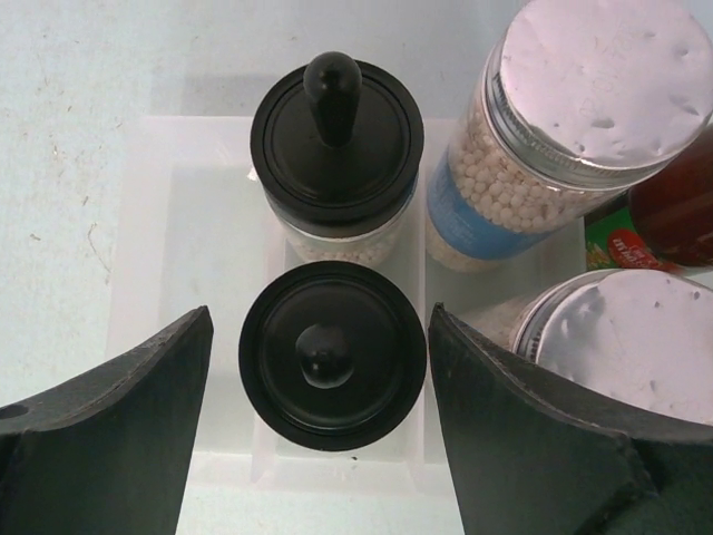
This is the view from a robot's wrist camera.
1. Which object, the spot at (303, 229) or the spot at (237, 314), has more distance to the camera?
The spot at (237, 314).
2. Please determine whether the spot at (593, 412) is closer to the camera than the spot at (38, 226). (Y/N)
Y.
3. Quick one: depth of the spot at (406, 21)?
~30.4 cm.
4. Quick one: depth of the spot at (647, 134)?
~12.6 cm.
